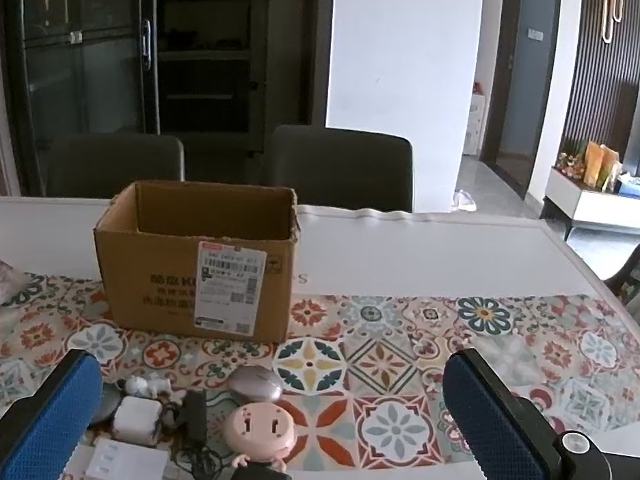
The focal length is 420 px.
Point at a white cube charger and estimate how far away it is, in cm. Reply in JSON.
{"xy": [137, 418], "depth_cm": 38.0}
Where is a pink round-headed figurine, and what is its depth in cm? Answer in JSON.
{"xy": [260, 432], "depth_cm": 36.6}
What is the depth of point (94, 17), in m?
1.519
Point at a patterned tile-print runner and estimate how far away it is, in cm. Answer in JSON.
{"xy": [403, 377], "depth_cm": 47.3}
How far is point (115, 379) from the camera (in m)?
0.456
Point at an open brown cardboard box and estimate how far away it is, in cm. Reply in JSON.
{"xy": [197, 262], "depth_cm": 46.7}
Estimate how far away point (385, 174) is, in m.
1.005
